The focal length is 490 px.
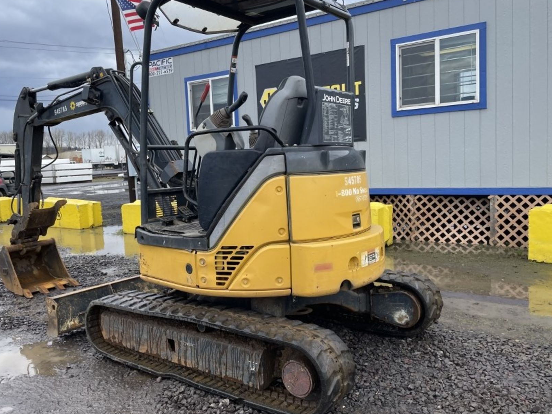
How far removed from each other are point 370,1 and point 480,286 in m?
5.99

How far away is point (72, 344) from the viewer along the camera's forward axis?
5.31 m

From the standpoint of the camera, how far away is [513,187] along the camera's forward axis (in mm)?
8876

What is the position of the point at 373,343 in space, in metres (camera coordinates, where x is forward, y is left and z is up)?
(4.96, -0.97, -1.36)

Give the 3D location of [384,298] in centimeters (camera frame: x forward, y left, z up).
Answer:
(494, -107, -91)

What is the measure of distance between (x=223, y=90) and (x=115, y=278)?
6.03 meters

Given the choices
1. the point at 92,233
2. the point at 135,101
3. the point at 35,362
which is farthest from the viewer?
the point at 92,233

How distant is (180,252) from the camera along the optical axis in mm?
4049

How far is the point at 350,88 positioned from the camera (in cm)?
442

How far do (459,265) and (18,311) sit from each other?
21.6 feet

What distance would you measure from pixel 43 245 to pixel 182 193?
3668 mm

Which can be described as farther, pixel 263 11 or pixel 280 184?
pixel 263 11

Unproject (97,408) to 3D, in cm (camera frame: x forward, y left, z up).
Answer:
(390, 143, -161)

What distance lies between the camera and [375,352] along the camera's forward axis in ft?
15.6

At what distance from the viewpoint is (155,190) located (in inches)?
184

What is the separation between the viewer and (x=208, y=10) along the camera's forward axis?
471cm

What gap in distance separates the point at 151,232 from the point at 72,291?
6.65 feet

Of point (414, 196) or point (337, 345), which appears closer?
point (337, 345)

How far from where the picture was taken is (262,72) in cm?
1130

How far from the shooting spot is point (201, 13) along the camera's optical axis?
184 inches

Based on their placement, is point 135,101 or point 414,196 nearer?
point 135,101

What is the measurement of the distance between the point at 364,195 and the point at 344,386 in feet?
5.23

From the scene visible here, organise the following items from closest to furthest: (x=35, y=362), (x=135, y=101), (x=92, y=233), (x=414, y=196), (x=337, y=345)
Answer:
1. (x=337, y=345)
2. (x=35, y=362)
3. (x=135, y=101)
4. (x=414, y=196)
5. (x=92, y=233)
